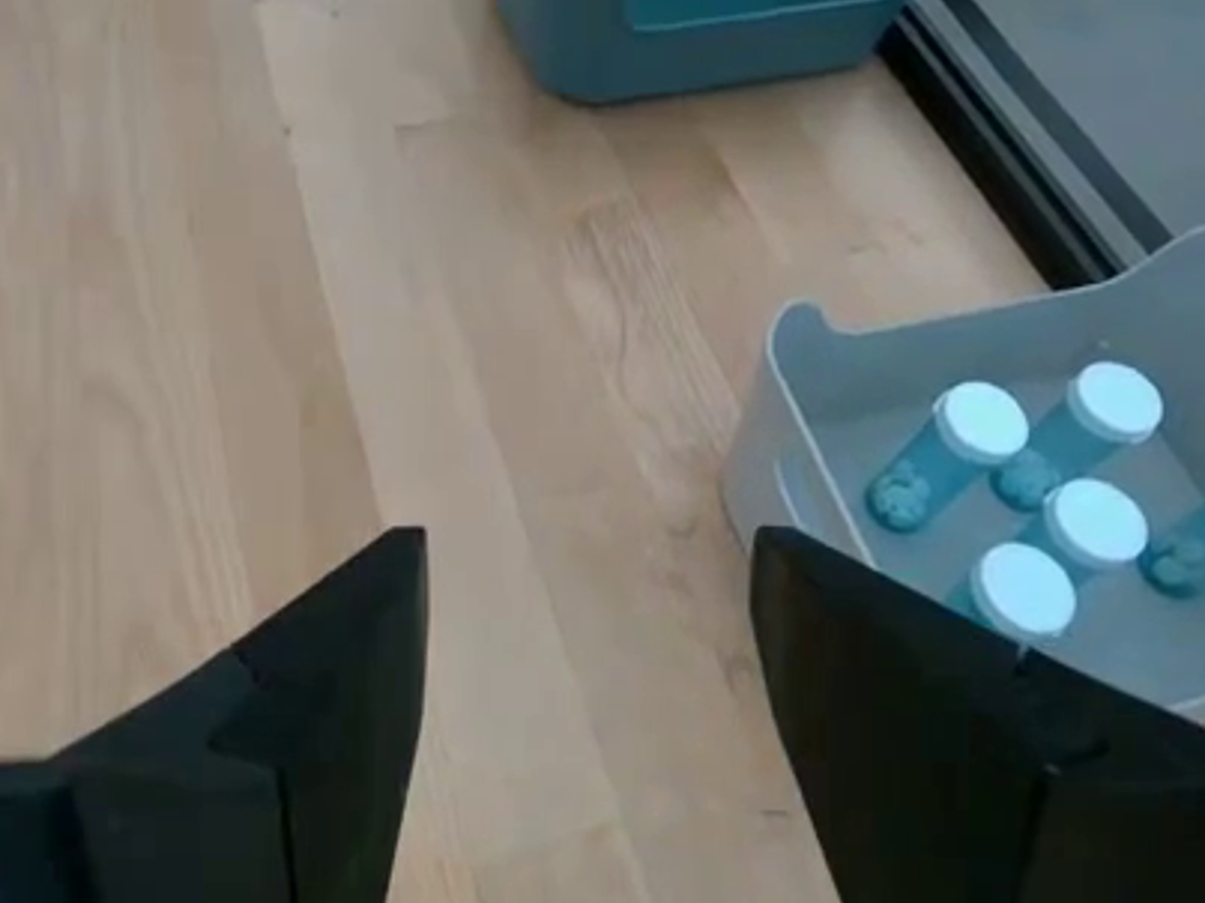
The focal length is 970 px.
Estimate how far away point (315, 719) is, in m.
0.064
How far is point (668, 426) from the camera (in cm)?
35.9
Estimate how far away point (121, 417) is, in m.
0.342
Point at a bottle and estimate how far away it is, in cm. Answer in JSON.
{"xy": [1104, 417], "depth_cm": 29.9}
